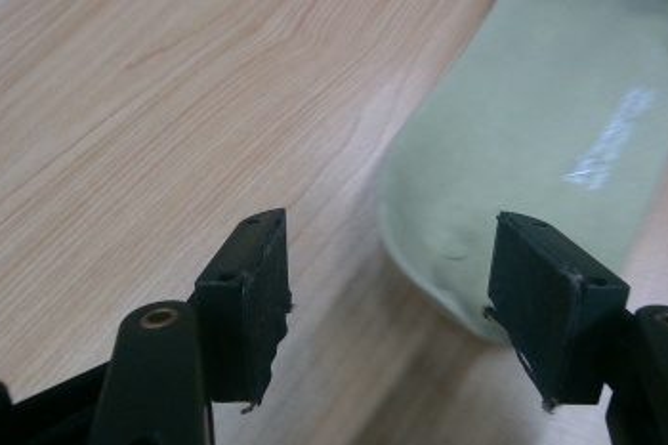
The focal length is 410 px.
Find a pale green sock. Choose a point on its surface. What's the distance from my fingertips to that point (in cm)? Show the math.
Where the fingertips would meet: at (390, 253), depth ≈ 11.2 cm
Pale green sock: at (539, 134), depth ≈ 13.7 cm
Forward = object depth − fingertip depth = 13.7 − 11.2 = 2.5 cm
Right of the fingertips ≈ 5.2 cm
Down from the fingertips ≈ -3.8 cm
Straight-line distance = √(forward² + right² + down²) = √(2.5² + 5.2² + (-3.8)²) = 6.9 cm
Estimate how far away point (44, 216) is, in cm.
14.7
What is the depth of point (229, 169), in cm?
14.7
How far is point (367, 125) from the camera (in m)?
0.148
